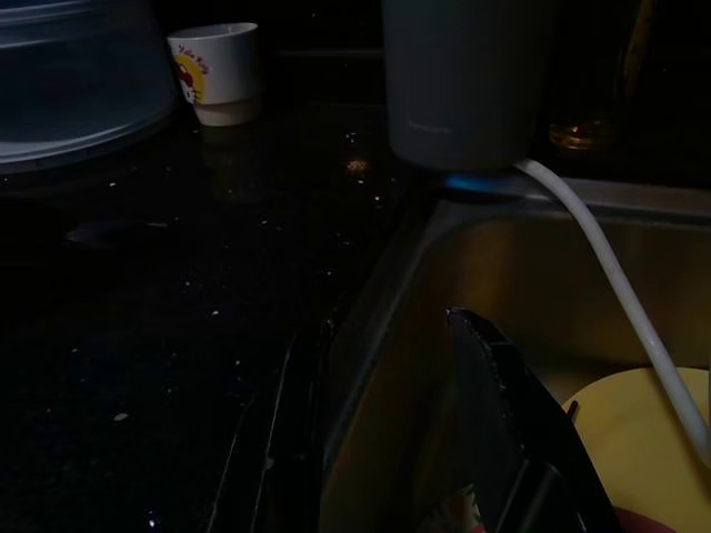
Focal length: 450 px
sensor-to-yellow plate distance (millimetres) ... 327
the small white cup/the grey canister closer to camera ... grey canister
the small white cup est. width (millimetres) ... 79
